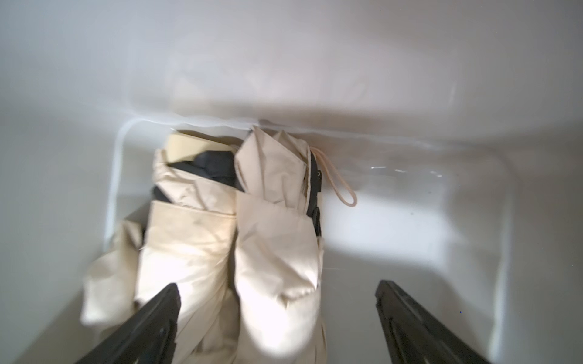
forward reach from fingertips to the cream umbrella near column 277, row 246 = 28 mm
